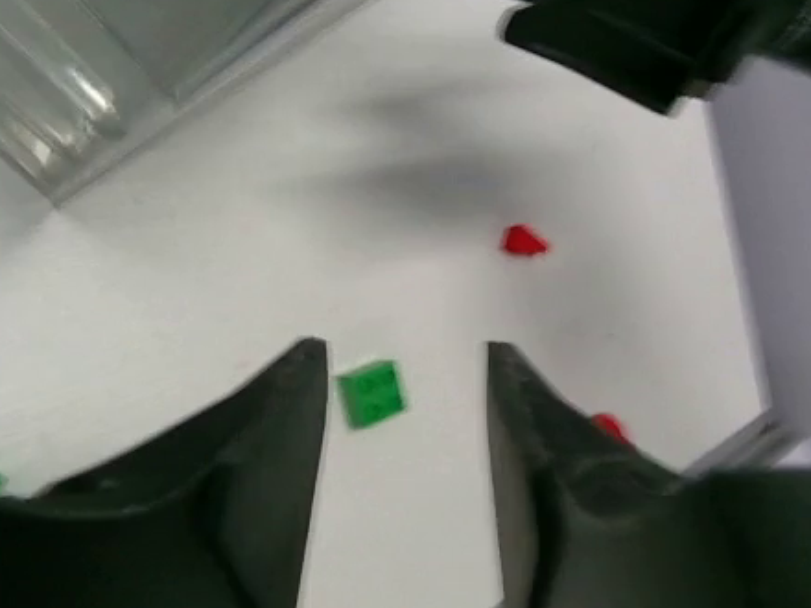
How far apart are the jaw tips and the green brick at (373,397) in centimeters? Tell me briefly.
28 centimeters away.

